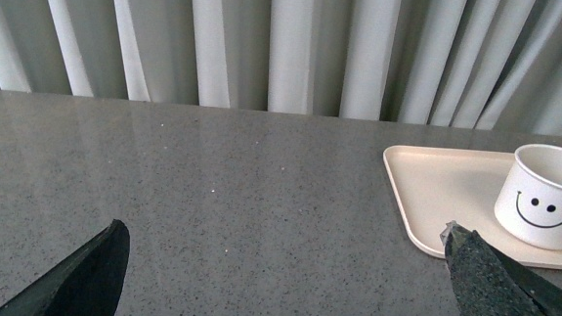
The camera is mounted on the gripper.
> How far is the mug located at (x=534, y=200) laterally from where the fingertips are? Round it.
0.29 m right
> what is distance of the mug located at (x=534, y=200) to the camera
Round it.
Approx. 0.40 m
